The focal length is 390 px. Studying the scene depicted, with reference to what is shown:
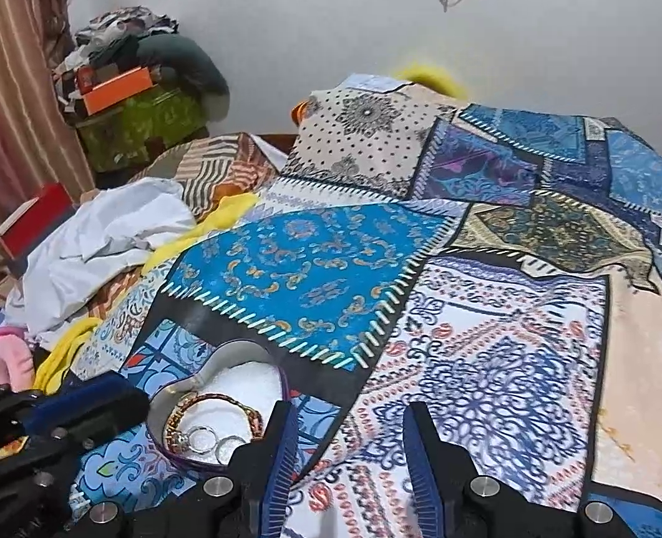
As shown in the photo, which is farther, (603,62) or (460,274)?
(603,62)

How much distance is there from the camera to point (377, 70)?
135.6 cm

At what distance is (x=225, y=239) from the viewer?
0.38 metres

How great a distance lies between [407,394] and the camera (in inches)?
9.81

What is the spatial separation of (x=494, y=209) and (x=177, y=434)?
41.6cm

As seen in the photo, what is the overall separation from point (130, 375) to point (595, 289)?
388mm

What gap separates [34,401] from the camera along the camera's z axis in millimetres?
127

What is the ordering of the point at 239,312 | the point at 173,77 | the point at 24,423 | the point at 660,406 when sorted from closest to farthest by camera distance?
the point at 24,423, the point at 660,406, the point at 239,312, the point at 173,77

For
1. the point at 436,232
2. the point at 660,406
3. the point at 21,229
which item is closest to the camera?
the point at 660,406

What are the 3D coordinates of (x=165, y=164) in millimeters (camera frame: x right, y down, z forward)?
(-511, -336, 1095)

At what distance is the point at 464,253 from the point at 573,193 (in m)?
0.34

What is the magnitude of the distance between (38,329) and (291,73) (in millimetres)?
1343

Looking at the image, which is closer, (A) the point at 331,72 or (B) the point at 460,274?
(B) the point at 460,274

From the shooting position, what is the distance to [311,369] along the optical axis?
0.28 m

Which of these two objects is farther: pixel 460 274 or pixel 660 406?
pixel 460 274

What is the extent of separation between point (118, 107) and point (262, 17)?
674 mm

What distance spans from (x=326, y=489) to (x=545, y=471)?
0.12 m

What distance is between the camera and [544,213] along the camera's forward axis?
16.37 inches

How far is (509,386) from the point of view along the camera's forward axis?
201mm

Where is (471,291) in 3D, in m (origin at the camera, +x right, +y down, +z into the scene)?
(0.118, 0.017, 0.310)

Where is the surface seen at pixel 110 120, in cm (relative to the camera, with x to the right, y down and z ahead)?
(-89.0, -63.4, 130.8)

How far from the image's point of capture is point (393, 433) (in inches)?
7.95

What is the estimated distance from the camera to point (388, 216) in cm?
45.0
